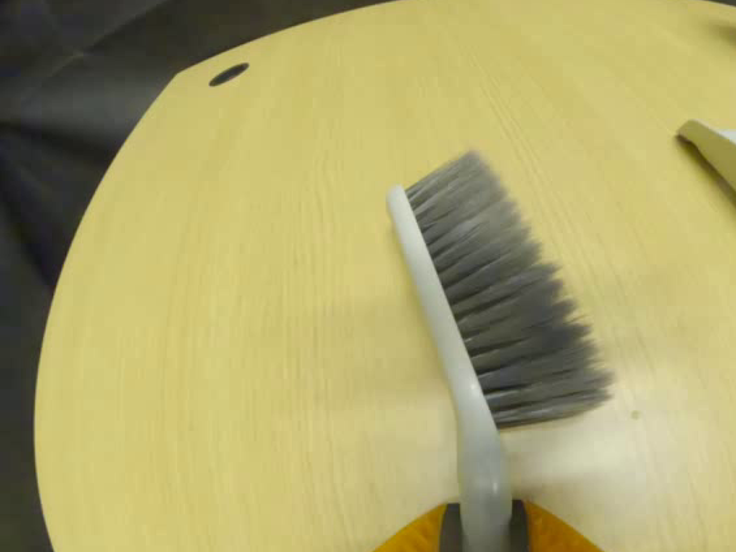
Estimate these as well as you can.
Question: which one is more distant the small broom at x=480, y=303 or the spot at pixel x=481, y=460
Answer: the small broom at x=480, y=303

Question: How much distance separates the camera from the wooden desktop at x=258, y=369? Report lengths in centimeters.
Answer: 18.4 centimeters

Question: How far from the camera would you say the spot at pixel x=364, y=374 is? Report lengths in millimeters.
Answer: 166 millimeters

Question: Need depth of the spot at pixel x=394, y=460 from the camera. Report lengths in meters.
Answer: 0.143 meters

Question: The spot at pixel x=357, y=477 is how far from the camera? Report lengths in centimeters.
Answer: 14.3 centimeters

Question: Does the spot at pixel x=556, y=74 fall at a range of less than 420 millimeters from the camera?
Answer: yes

